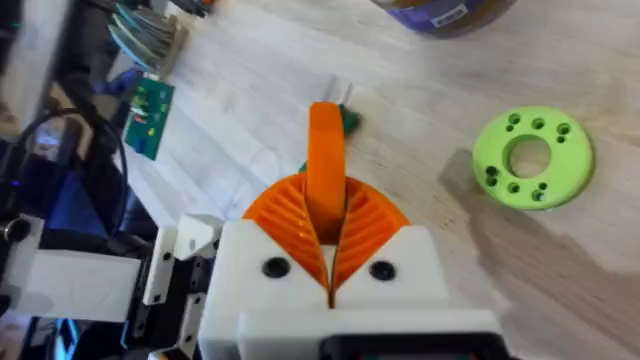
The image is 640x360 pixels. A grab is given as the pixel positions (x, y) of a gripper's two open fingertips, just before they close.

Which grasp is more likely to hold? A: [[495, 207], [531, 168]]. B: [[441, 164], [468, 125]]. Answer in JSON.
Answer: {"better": "A", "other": "misses"}

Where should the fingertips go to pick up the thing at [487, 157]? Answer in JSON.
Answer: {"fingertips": [[486, 201], [525, 160]]}

